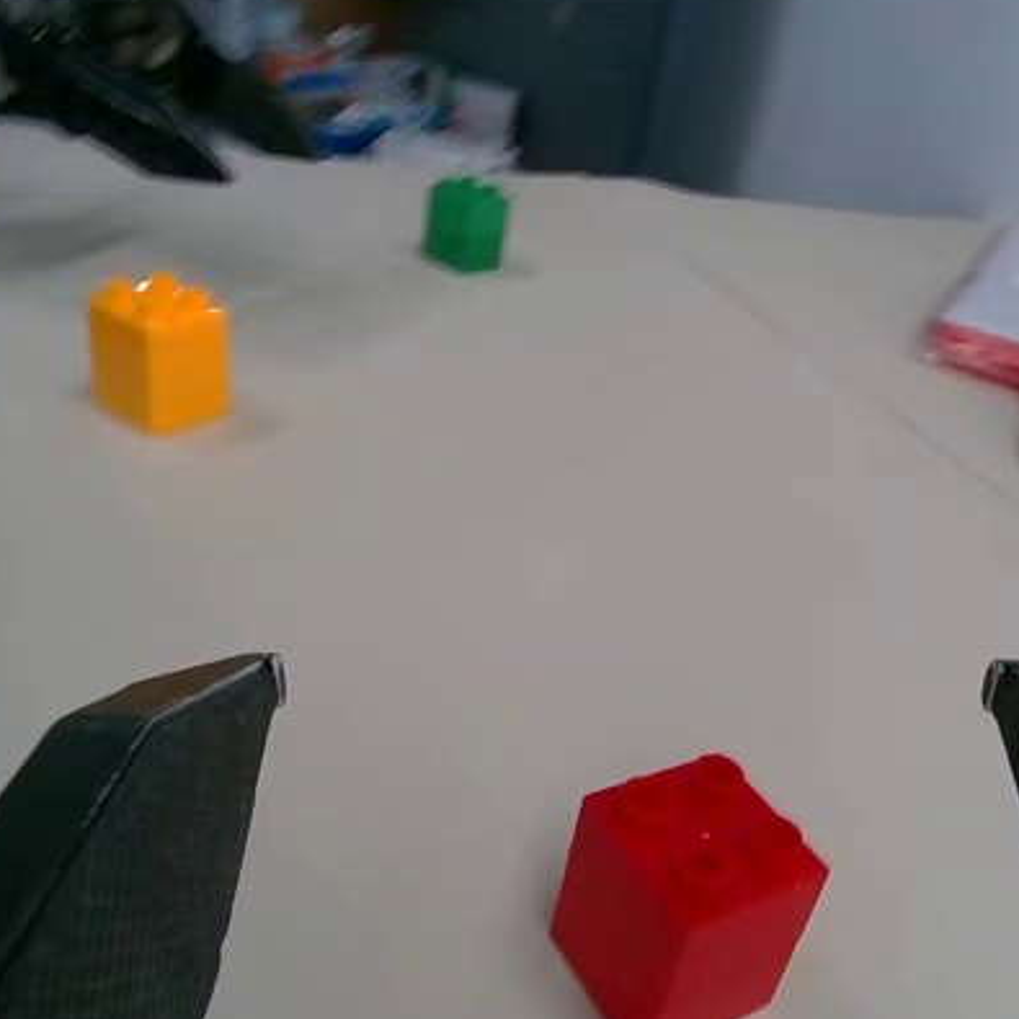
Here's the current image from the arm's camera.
Suppose each object is pasted where the other one was. Is the orange-yellow cube at (158,328) now to the right or left of the studded red cube at (692,886)? Answer in JSON.
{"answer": "right"}
Which side edge of the frame is the studded red cube at (692,886) closest to: right or left? Answer in JSON.
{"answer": "right"}
If you pan a magnifier upward starting at the photo's bottom edge, which of the studded red cube at (692,886) or the green cube at (468,220) does it pass over first? Answer in JSON.
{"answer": "the studded red cube"}
Would an on-camera flash light the orange-yellow cube at (158,328) less strongly than the studded red cube at (692,886)? Answer in JSON.
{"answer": "yes"}
To stop the green cube at (468,220) from being pushed sideways into the orange-yellow cube at (158,328), which side of the green cube at (468,220) should a stopper go on, left or right, as the camera sees it? Answer in JSON.
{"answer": "left"}
